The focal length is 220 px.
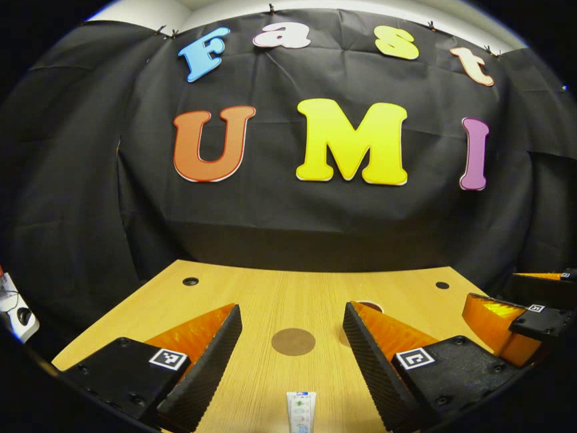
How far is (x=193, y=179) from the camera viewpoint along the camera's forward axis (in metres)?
0.64

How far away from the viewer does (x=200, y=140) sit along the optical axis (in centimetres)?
63.0

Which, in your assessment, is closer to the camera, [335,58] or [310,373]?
[310,373]

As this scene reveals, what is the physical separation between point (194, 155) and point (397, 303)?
77.8 centimetres

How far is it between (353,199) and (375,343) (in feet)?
1.78

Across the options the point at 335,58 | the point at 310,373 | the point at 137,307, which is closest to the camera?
the point at 310,373

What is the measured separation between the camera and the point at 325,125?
0.57 metres

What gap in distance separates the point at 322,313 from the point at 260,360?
0.19 metres

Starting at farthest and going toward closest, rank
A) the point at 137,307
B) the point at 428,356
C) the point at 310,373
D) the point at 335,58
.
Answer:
the point at 335,58 > the point at 137,307 > the point at 310,373 > the point at 428,356

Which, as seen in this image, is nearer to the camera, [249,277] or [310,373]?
[310,373]

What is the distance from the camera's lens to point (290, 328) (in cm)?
37.4

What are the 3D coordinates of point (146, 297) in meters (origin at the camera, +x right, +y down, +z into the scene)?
(-0.373, 0.238, 0.422)

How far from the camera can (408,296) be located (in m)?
0.45

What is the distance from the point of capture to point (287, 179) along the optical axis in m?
0.62

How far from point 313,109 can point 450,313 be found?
75.0 cm

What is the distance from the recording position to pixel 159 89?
0.58 metres

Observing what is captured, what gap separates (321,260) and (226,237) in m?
0.31

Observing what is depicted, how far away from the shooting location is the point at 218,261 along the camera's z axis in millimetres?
672

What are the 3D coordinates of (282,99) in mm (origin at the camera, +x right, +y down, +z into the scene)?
(-24, -428, 588)

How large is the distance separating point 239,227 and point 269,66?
2.164 feet

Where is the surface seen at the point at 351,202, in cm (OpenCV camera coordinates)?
(18.2, -4.6, 59.4)

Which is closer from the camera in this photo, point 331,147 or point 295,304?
point 295,304

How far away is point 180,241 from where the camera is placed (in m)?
0.67
